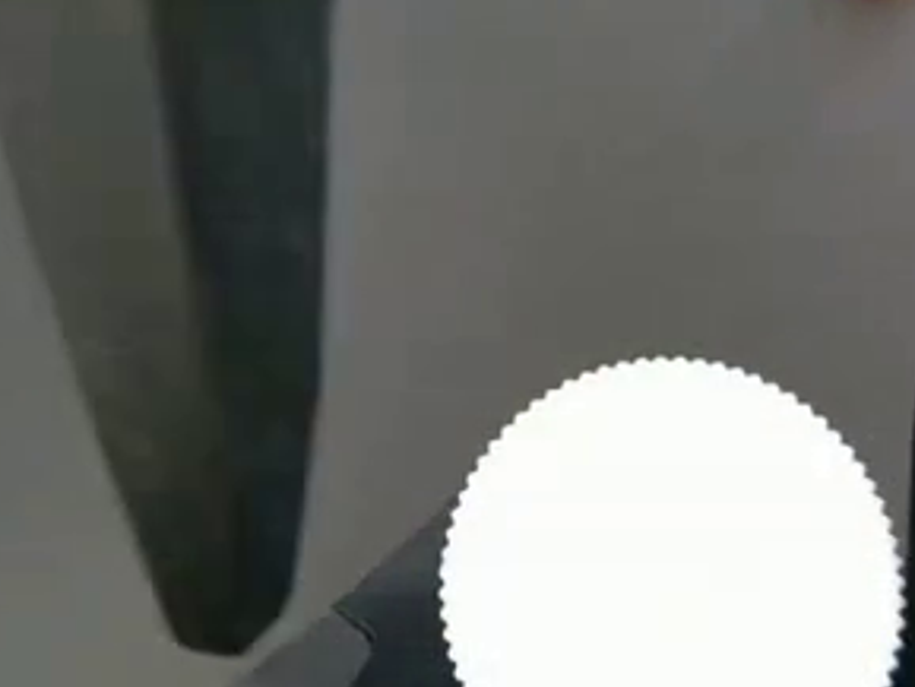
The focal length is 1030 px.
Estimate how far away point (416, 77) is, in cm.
28.6
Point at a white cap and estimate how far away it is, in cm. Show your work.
Pixel: (672, 587)
Edges: (441, 596), (900, 596)
Size in the image = 900 − 441 = 459 px
Actual size ≈ 2.7 cm
Depth = focal length × actual size ÷ size in the image = 1030 × 2.7 ÷ 459 = 6.1 cm
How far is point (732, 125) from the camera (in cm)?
28.5
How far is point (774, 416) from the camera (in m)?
0.06
